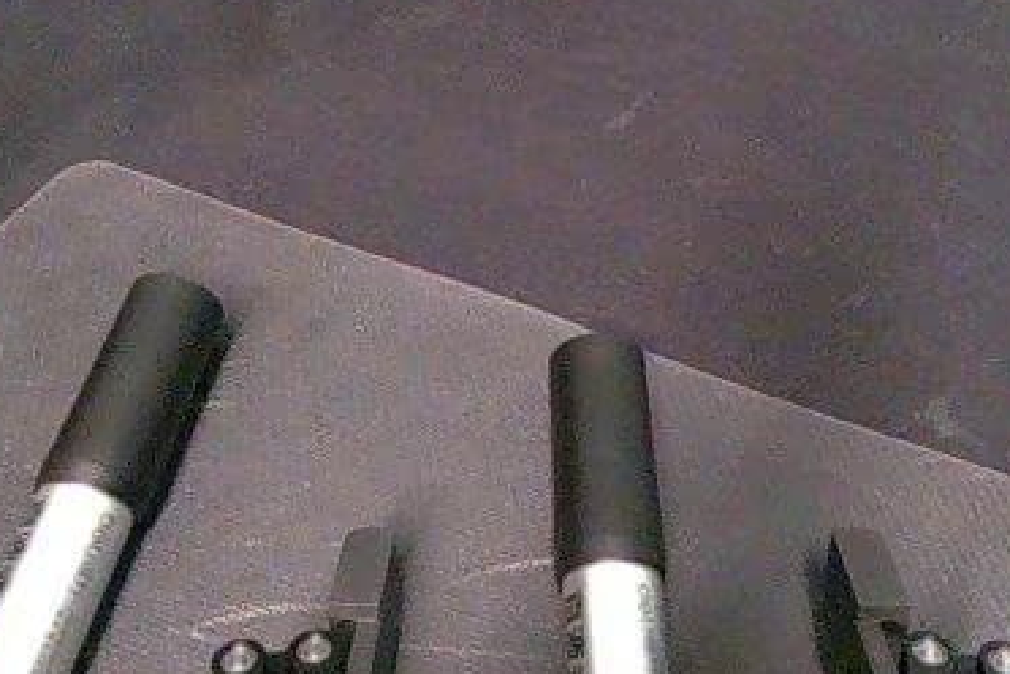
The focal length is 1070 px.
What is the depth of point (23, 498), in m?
0.196
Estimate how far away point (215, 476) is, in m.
0.200
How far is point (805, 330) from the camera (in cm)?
23.0
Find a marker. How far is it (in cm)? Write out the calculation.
Pixel: (126, 428)
Edge pixels: (6, 568), (97, 610)
Apparent size = √((97 − 6)² + (610 − 568)²) = 100 px
Physical size ≈ 1.6 cm
Distance from the camera = focal length × physical size / apparent size = 1070 × 1.6 / 100 = 17.1 cm
